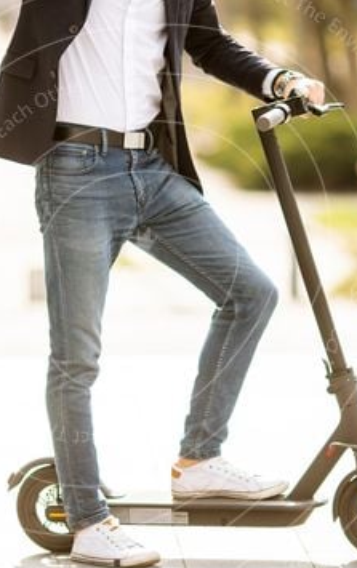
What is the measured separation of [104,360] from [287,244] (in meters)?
8.07

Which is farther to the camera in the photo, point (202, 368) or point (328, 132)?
point (328, 132)

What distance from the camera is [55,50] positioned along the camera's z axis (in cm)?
525

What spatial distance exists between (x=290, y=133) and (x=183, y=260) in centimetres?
1535

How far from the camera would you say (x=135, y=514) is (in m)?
5.64

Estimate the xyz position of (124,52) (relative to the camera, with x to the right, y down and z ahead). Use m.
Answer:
(-0.15, -0.64, 5.35)

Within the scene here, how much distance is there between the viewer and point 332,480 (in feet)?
21.3

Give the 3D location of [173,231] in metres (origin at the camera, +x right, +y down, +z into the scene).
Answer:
(-0.01, -0.15, 5.51)

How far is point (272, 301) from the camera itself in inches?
219

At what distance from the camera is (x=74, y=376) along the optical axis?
5390mm

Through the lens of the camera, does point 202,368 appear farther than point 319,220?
No

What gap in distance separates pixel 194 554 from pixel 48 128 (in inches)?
53.6

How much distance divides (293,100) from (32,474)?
4.40ft

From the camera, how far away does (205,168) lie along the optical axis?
25.5m

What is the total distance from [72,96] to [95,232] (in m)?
0.38

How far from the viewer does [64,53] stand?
17.5ft

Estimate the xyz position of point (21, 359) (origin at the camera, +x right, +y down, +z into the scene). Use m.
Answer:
(-0.73, 0.35, 8.90)

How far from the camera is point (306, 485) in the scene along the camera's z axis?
5602mm

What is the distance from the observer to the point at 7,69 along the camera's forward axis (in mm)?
5174

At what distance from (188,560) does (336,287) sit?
8.92m
